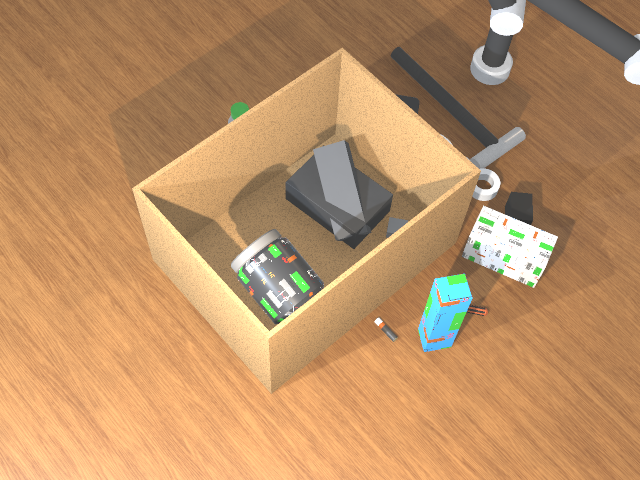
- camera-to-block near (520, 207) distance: 4.8 ft
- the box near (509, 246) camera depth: 4.5 ft
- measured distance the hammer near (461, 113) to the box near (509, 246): 1.0 ft
